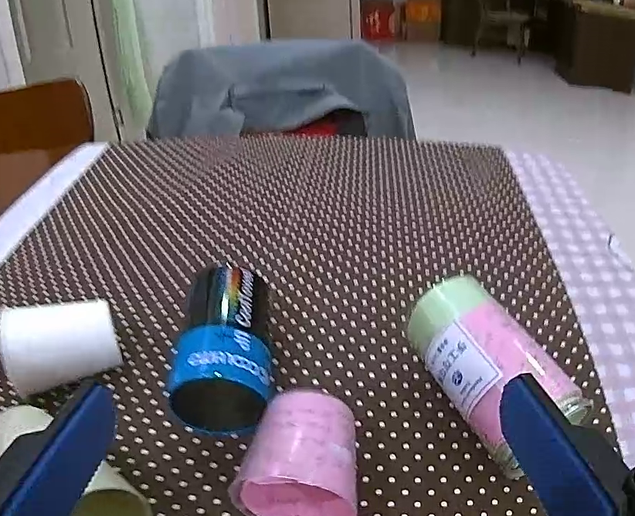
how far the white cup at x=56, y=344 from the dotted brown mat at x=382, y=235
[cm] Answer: ~31.8 centimeters
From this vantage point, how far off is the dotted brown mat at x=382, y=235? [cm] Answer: ~47.6 centimeters
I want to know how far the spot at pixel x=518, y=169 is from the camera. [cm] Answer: ~58.5 centimeters
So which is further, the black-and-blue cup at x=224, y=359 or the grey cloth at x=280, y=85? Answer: The grey cloth
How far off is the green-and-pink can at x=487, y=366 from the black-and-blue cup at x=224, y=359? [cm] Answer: ~15.7 centimeters
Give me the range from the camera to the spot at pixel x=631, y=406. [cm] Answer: ~29.3 centimeters
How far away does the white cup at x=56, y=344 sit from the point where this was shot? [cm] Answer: ~30.7 centimeters
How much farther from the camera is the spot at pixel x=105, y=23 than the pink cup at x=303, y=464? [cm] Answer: ~175.0 centimeters
